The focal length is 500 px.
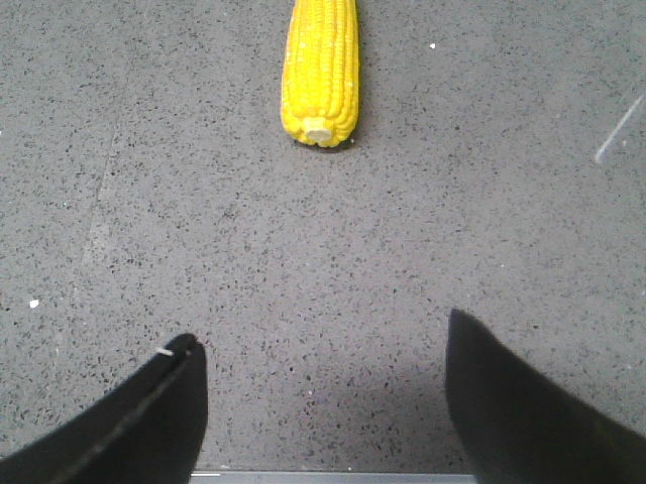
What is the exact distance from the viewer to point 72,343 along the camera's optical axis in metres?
0.28

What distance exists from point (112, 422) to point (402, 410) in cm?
20.9

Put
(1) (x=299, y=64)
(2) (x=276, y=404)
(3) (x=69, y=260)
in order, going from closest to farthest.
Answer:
(2) (x=276, y=404)
(3) (x=69, y=260)
(1) (x=299, y=64)

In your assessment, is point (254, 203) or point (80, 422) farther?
point (254, 203)

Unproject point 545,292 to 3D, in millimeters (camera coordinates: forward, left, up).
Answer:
(293, -132, -37)

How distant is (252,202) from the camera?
1.046 feet

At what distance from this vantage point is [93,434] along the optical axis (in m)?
0.07

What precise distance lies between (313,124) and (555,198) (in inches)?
6.42

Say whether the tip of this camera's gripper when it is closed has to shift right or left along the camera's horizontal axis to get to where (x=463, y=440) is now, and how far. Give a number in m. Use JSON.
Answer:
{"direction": "right", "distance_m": 0.028}

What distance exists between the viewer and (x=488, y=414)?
0.309 ft

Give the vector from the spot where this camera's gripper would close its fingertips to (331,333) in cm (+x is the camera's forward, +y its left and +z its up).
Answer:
(16.3, -0.4, -2.6)

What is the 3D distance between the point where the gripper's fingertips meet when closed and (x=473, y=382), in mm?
32

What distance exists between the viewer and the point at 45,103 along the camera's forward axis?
35.3 centimetres

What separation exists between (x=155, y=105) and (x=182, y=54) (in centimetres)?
5.1

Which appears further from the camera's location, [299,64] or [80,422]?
[299,64]

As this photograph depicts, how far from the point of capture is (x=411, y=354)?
27.5cm

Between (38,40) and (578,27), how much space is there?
42.0cm

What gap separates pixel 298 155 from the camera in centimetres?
33.6

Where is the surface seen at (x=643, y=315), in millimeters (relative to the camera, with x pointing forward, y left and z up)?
(287, -186, -49)

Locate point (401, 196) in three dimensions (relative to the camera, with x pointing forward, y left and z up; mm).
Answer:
(322, -53, 22)

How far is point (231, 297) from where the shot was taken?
0.29 metres

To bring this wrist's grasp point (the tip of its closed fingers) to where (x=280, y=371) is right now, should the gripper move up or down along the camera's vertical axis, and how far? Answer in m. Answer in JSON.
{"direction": "down", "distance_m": 0.045}

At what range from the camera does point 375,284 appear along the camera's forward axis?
0.963 feet

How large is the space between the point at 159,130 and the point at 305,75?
0.359 ft

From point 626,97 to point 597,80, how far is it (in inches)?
0.94

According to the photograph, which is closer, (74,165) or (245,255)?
(245,255)

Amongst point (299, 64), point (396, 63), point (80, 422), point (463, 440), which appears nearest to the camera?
point (80, 422)
